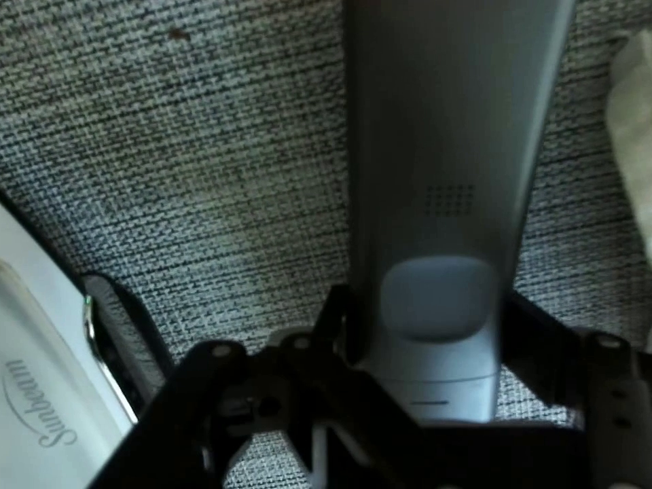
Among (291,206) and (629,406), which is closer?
(629,406)

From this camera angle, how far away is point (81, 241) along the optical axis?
0.159 metres

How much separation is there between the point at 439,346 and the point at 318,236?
50mm

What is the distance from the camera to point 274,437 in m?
0.193

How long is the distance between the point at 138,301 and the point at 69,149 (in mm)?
53

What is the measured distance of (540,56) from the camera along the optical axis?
0.106m

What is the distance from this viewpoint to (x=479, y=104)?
0.364 feet

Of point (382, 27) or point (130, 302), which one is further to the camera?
point (130, 302)

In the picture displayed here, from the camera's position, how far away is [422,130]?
0.376 ft

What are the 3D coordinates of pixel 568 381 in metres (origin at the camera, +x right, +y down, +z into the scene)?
(0.048, 0.027, 0.099)

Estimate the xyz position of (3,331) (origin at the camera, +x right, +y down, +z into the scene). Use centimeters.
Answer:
(-8.5, 2.3, 13.2)

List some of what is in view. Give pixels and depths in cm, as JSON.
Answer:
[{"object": "grey woven mat", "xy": [197, 169], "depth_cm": 15.0}]

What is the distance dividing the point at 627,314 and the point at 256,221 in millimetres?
130

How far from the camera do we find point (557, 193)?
0.152 m

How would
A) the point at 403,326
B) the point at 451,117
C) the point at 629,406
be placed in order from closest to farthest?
the point at 629,406 → the point at 451,117 → the point at 403,326

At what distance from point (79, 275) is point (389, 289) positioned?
10.2 cm

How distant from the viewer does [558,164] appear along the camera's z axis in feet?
0.487

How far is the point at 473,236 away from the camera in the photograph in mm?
128
